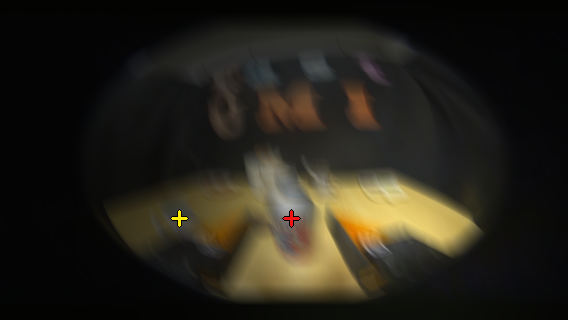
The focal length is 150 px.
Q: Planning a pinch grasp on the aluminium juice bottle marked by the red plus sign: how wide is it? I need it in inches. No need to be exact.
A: The aluminium juice bottle marked by the red plus sign measures 3 in across.
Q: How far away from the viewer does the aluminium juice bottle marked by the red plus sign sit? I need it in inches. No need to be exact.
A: The camera's distance to the aluminium juice bottle marked by the red plus sign comes out to 7 in.
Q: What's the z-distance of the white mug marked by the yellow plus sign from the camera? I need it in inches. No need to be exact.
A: The white mug marked by the yellow plus sign sits 8 in from the camera.
